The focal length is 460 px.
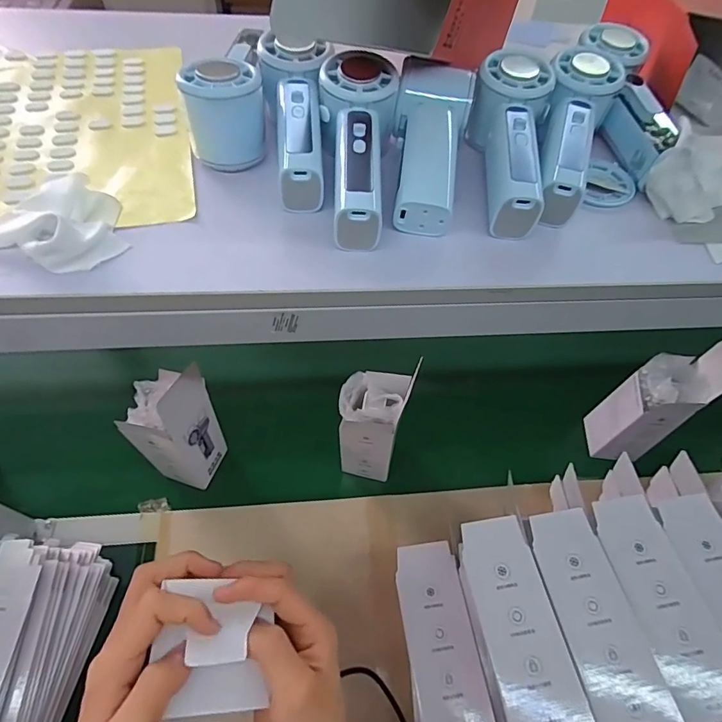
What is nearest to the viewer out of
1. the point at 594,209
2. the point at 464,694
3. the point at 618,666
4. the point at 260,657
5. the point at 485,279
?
the point at 260,657

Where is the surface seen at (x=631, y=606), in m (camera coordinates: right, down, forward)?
(0.257, 0.233, 0.436)

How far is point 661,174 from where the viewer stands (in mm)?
344

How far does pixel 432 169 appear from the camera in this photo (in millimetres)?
329

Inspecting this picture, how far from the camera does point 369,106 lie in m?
0.329

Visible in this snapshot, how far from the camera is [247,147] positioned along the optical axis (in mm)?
356

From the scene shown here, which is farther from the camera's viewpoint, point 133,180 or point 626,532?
point 626,532

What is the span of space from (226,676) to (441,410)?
819mm

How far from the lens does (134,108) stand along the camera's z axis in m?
0.394

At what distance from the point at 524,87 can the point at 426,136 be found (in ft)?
0.268

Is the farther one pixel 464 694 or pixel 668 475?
pixel 668 475

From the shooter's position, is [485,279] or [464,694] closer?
[485,279]

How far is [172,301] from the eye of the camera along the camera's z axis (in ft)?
0.988

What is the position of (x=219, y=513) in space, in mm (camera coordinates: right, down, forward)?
(-206, 222, 668)

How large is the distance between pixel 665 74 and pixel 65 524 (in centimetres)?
85.7

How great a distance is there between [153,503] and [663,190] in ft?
2.326

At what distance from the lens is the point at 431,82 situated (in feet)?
1.158

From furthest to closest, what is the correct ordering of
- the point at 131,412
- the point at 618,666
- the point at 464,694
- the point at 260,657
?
the point at 131,412 > the point at 464,694 > the point at 618,666 > the point at 260,657

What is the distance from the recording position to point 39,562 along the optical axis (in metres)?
0.525

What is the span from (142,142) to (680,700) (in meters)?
0.651

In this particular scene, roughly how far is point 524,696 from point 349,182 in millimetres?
440

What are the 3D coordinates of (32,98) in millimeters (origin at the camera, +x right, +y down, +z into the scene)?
(-282, -225, 394)

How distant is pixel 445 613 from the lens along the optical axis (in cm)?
48.9
